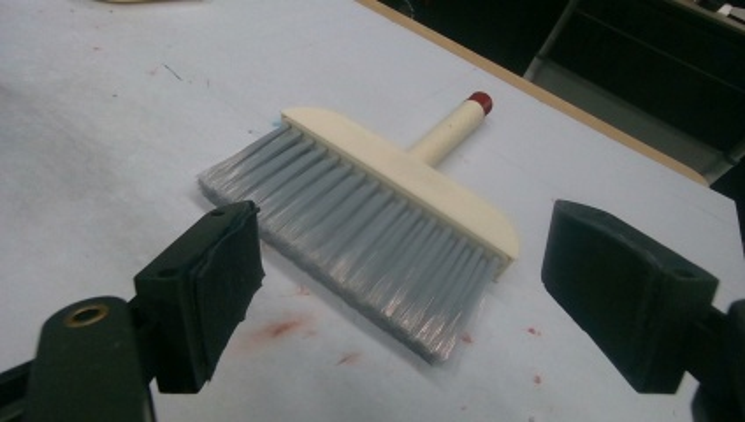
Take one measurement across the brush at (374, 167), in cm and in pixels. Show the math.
True size ≈ 15.5 cm
Opposite edges: (295, 107), (505, 266)
Size in pixels = √((505 − 295)² + (266 − 107)²) = 263 px
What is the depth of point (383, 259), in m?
0.187
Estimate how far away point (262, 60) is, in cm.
31.3
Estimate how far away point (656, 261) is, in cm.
6.9
